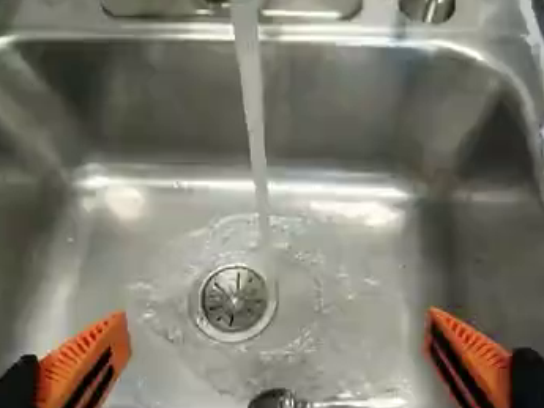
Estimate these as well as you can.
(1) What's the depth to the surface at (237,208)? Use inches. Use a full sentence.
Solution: The distance between the lens and the surface at (237,208) is 18.9 inches.
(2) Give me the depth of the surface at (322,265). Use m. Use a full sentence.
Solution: From the lens, the surface at (322,265) is about 0.452 meters away.
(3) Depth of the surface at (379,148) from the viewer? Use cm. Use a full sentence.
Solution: The estimated depth of the surface at (379,148) from the camera is 43.2 centimeters.
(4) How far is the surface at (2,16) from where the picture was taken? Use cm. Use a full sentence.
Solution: In this image, the depth of the surface at (2,16) is roughly 37.3 centimeters.
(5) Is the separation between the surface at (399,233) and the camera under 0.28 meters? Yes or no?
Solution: no
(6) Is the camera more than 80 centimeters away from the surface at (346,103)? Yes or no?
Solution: no
